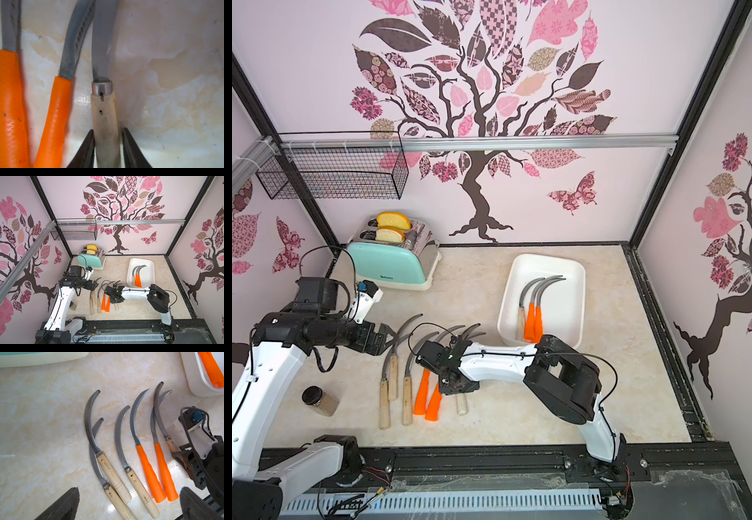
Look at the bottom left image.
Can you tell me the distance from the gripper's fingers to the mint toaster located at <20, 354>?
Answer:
Distance is 35.2 centimetres.
